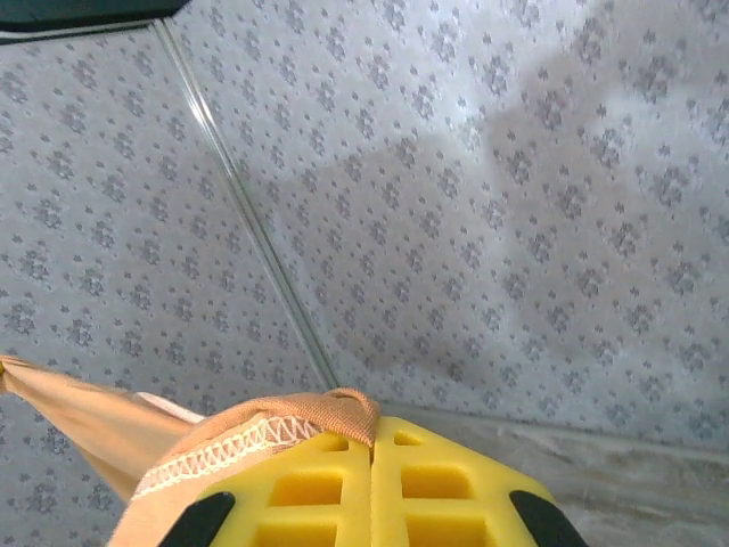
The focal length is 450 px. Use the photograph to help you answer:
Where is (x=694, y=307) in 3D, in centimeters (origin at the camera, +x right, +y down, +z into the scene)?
(44.3, 4.5, 59.5)

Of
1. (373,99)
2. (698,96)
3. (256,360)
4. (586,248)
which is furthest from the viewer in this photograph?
(256,360)

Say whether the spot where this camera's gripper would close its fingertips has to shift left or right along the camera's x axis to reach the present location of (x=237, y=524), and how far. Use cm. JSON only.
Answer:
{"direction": "left", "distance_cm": 1.8}

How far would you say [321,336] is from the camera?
1.11m

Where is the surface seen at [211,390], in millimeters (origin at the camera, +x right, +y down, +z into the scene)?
(-319, 240, 914)

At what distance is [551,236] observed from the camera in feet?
2.16

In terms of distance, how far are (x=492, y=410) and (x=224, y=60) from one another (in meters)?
0.86

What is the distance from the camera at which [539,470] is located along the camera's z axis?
747 millimetres

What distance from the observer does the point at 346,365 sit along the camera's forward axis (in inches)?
43.75

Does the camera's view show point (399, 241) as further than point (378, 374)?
No

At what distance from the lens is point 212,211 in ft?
3.08

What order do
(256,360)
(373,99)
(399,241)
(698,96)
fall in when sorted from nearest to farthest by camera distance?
(698,96), (373,99), (399,241), (256,360)

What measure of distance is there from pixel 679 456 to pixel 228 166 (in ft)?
3.21

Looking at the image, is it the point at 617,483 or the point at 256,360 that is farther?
the point at 256,360

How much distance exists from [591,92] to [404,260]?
41.1cm

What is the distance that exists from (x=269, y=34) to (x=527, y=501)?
84.6cm

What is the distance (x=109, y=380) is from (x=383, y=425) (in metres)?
0.83

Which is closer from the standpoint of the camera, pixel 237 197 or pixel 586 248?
pixel 586 248

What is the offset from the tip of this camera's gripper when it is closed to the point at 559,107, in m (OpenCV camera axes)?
(0.248, -0.250, 0.475)

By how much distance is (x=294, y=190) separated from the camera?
910 mm

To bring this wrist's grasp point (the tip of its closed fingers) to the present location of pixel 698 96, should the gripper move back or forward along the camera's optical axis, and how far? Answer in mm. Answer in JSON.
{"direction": "forward", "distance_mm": 393}

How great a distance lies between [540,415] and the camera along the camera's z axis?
838 millimetres

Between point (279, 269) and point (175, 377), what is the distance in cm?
32.7

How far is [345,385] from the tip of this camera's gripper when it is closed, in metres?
1.10

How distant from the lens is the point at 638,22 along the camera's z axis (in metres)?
0.48

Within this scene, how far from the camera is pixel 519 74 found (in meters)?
0.57

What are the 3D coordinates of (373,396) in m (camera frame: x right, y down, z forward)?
(0.017, 0.305, 1.113)
